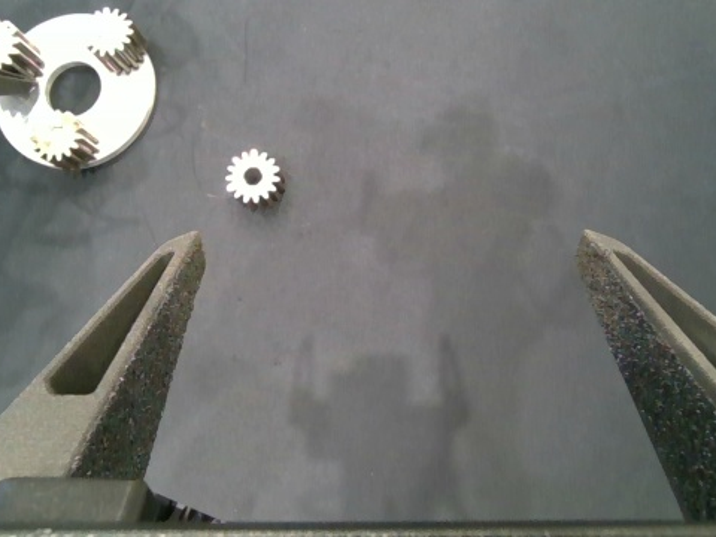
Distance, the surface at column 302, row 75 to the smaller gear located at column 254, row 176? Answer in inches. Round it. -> It comes to 4 inches.
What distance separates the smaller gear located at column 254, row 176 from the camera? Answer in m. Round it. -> Depth: 0.38 metres.
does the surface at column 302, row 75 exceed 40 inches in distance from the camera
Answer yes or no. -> No.
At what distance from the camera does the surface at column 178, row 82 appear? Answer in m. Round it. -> 0.41 metres or so.
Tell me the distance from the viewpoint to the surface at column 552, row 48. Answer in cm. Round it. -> Estimated at 41 centimetres.
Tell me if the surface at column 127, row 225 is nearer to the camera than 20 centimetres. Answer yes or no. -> No.
